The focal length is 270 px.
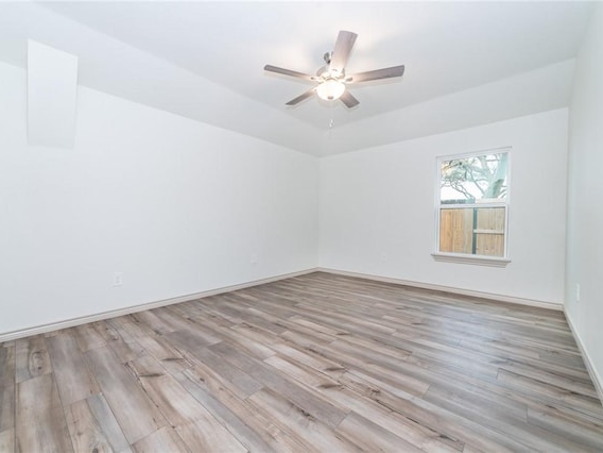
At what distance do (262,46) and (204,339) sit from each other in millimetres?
2628

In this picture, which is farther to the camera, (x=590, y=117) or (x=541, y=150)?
(x=541, y=150)

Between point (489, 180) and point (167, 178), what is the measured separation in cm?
422

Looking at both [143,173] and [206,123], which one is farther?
[206,123]

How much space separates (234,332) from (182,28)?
262 centimetres

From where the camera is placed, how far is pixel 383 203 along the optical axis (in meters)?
4.65

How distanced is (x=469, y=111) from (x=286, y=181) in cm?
283

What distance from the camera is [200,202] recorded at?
11.7ft

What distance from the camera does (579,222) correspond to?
7.88ft

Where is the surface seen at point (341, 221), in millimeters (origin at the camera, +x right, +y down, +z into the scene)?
(754, -94, 5235)

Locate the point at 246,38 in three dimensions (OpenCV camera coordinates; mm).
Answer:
(-470, -1601, 2305)

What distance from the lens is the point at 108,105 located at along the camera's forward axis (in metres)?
2.75

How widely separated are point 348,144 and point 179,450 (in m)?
4.59

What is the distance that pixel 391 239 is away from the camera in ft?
15.0

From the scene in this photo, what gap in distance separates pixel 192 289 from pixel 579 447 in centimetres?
348

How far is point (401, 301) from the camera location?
3495mm

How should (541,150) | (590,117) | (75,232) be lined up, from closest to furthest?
(590,117) → (75,232) → (541,150)

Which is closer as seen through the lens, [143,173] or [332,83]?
[332,83]

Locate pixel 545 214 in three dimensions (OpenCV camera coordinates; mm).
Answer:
(2903, -148, 3343)

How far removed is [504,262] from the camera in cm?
358

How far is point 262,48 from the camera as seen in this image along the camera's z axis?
95.7 inches

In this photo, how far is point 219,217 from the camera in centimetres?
379

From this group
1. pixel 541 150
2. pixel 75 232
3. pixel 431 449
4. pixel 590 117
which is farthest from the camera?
pixel 541 150
